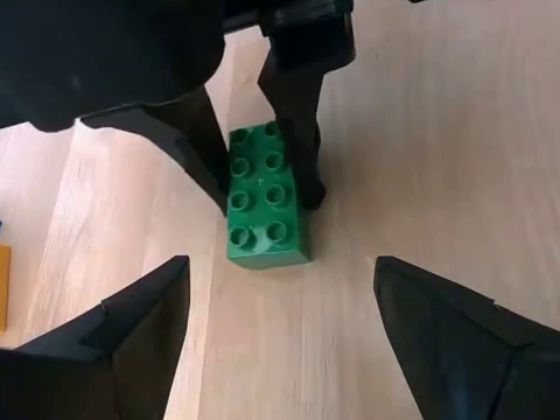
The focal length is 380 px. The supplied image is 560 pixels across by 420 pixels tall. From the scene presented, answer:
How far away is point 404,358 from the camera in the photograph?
92 mm

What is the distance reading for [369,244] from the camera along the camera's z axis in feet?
0.52

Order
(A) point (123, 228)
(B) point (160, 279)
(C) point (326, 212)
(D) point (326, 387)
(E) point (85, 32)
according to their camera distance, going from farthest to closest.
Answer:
(A) point (123, 228), (C) point (326, 212), (D) point (326, 387), (B) point (160, 279), (E) point (85, 32)

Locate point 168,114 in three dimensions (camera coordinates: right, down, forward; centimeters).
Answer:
(-4.2, -3.6, 13.9)

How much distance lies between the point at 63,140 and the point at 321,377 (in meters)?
0.26

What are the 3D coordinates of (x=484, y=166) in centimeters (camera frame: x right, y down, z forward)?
(7.9, -1.7, 15.3)

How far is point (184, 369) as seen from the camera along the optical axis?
0.17m

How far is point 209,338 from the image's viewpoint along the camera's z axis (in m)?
0.17

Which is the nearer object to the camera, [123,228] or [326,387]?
[326,387]

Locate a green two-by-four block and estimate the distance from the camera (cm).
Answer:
[267, 200], 15.9 cm

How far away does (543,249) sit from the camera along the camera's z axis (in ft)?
0.45

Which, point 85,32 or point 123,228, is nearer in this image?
point 85,32

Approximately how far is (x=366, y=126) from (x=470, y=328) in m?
0.12

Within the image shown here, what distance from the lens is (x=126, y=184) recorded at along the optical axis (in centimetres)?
23.2

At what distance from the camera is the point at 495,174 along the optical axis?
5.92 inches

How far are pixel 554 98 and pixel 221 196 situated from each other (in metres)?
0.14

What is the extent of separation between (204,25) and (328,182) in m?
0.11

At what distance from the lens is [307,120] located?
0.476 feet
